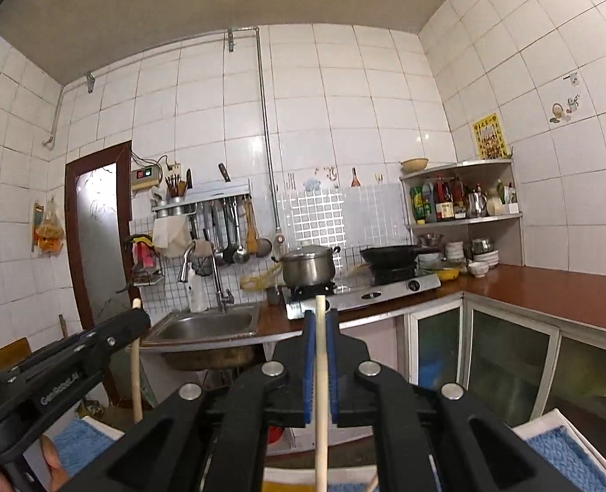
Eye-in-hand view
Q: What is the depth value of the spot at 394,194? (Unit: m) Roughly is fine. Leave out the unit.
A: 1.6
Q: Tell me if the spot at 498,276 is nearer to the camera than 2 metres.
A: Yes
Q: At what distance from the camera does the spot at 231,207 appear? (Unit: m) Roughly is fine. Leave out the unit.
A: 1.4
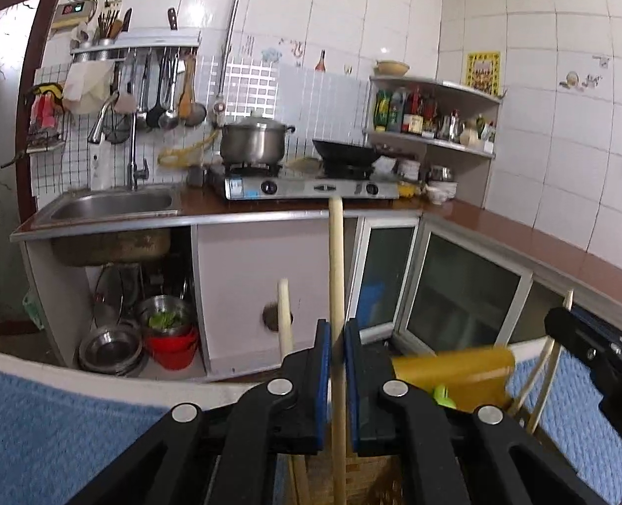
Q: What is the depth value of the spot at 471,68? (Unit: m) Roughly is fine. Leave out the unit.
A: 1.4
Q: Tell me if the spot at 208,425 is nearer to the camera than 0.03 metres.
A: No
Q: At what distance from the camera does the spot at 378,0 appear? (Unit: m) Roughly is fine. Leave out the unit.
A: 1.3
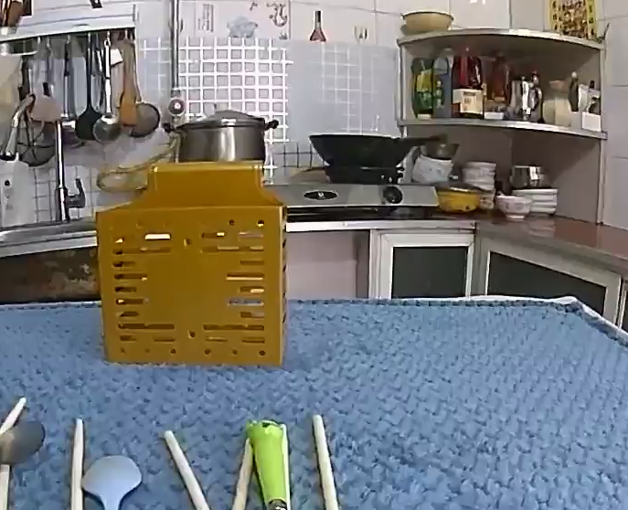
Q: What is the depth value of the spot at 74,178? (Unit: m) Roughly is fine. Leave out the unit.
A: 1.7
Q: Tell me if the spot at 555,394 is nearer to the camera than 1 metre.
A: Yes
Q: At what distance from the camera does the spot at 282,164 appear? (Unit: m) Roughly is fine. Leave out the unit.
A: 1.9
